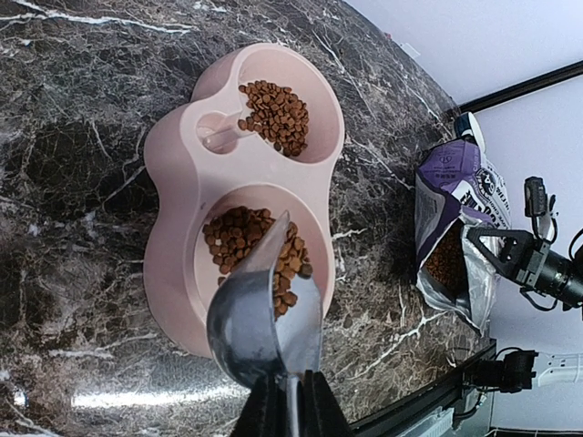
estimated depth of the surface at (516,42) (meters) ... 0.561
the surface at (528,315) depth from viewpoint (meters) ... 0.648
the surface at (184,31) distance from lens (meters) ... 0.271
